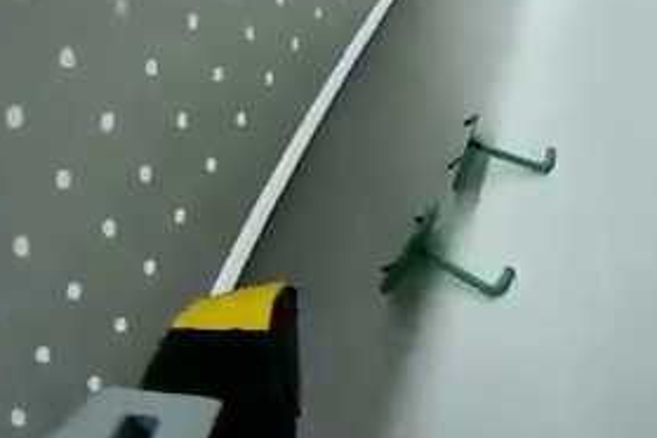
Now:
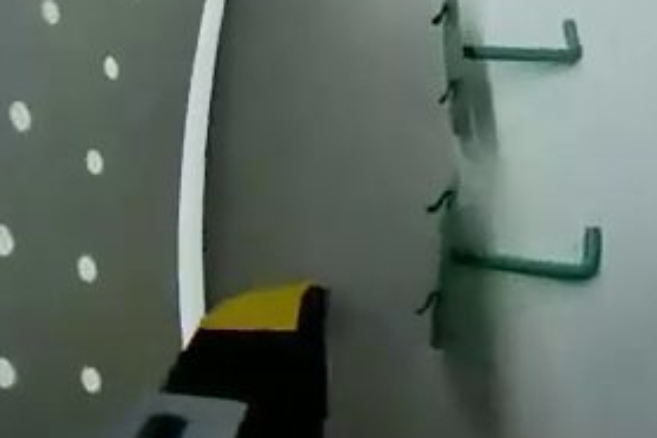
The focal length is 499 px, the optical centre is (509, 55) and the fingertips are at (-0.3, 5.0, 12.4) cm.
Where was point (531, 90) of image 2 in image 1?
[510, 179]
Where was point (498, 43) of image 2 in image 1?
[500, 147]
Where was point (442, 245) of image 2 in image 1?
[416, 242]
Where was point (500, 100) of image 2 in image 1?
[488, 178]
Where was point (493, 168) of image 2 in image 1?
[467, 214]
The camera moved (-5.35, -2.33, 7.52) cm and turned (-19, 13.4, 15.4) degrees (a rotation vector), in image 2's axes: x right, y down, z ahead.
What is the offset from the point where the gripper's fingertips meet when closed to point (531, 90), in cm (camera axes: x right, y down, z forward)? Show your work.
In image 1: (510, 179)
Lens distortion: small
With the camera's turn undone = (510, 179) rotated by (19, -13.4, -15.4) degrees = (404, 24)
Shift in x = 404 - 531 = -127 px
Pixels from centre = 404 - 509 = -105 px
Depth = (focal length * move right - pixels from centre * move ahead) / shift = (499 * (-5.35) - (-105) * 7.52) / (-127) = (-2669.65 - (-789.6)) / (-127) = -1880.05 / (-127) = 14.8 cm
Right of the camera = (x - centre x) * depth / focal length = (531 - 509) * 14.8 / 499 = 0.7 cm
Down from the camera = (y - centre y) * depth / focal length = (90 - 55) * 14.8 / 499 = 1.0 cm
Offset = (right, down, depth) - fingertips = (0.7, 1.0, 14.8) - (-0.3, 5.0, 12.4) = (1.0, -4.0, 2.4) cm
Between the fingers? no
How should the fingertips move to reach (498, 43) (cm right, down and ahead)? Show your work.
In image 1: (500, 147)
Lens distortion: small
With the camera's turn undone = (500, 147) rotated by (19, -13.4, -15.4) degrees = (384, -3)
Shift in x = 384 - 498 = -114 px
Pixels from centre = 384 - 509 = -125 px
Depth = (focal length * move right - pixels from centre * move ahead) / shift = (499 * (-5.35) - (-125) * 7.52) / (-114) = (-2669.65 - (-940)) / (-114) = -1729.65 / (-114) = 15.2 cm
Right of the camera = (x - centre x) * depth / focal length = (498 - 509) * 15.2 / 499 = -0.3 cm
Down from the camera = (y - centre y) * depth / focal length = (43 - 55) * 15.2 / 499 = -0.4 cm
Offset = (right, down, depth) - fingertips = (-0.3, -0.4, 15.2) - (-0.3, 5.0, 12.4) = (0.0, -5.4, 2.8) cm
Between the fingers? no
